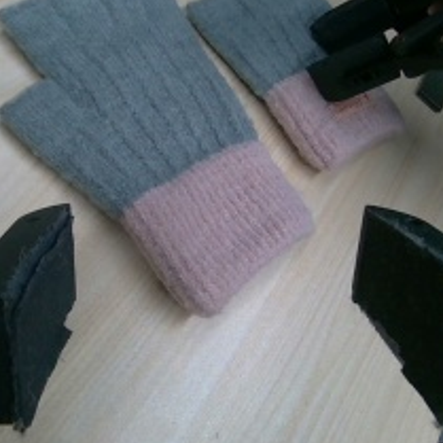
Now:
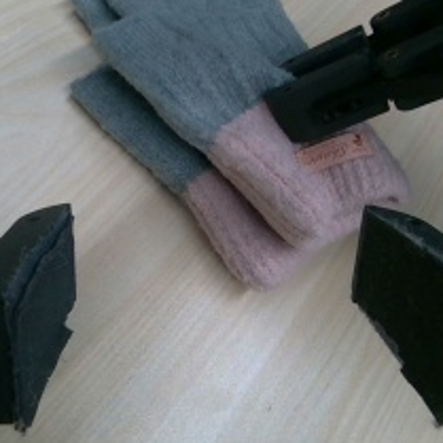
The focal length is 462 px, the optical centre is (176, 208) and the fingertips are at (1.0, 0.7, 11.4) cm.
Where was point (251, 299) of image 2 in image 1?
[194, 325]
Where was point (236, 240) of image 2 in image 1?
[175, 266]
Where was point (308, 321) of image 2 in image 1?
[256, 342]
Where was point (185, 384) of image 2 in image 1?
[127, 418]
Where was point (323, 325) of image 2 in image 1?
[272, 345]
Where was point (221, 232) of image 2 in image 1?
[160, 258]
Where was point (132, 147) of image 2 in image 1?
[66, 172]
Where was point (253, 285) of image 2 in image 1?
[195, 311]
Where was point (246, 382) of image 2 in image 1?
[193, 410]
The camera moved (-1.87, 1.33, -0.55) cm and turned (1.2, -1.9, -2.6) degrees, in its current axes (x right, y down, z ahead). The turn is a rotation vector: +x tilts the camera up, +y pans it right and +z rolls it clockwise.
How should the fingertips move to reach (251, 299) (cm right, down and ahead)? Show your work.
In image 1: (194, 325)
Lens distortion: small
Without the rotation = (194, 325) rotated by (-1.2, 1.9, 2.6) degrees = (204, 337)
Shift in x = 204 - 251 = -47 px
Pixels from centre = 204 - 176 = 28 px
Depth = (focal length * move right - pixels from centre * move ahead) / shift = (462 * (-1.87) - 28 * (-0.55)) / (-47) = (-863.94 - (-15.4)) / (-47) = -848.54 / (-47) = 18.1 cm
Right of the camera = (x - centre x) * depth / focal length = (251 - 176) * 18.1 / 462 = 2.9 cm
Down from the camera = (y - centre y) * depth / focal length = (299 - 208) * 18.1 / 462 = 3.6 cm
Offset = (right, down, depth) - fingertips = (2.9, 3.6, 18.1) - (1.0, 0.7, 11.4) = (1.9, 2.9, 6.7) cm
Between the fingers? no
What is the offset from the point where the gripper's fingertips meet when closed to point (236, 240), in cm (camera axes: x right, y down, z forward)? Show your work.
In image 1: (175, 266)
Lens distortion: small
Without the rotation = (175, 266) rotated by (-1.2, 1.9, 2.6) degrees = (187, 276)
Shift in x = 187 - 236 = -49 px
Pixels from centre = 187 - 176 = 11 px
Depth = (focal length * move right - pixels from centre * move ahead) / shift = (462 * (-1.87) - 11 * (-0.55)) / (-49) = (-863.94 - (-6.05)) / (-49) = -857.89 / (-49) = 17.5 cm
Right of the camera = (x - centre x) * depth / focal length = (236 - 176) * 17.5 / 462 = 2.3 cm
Down from the camera = (y - centre y) * depth / focal length = (240 - 208) * 17.5 / 462 = 1.2 cm
Offset = (right, down, depth) - fingertips = (2.3, 1.2, 17.5) - (1.0, 0.7, 11.4) = (1.3, 0.5, 6.1) cm
Between the fingers? no
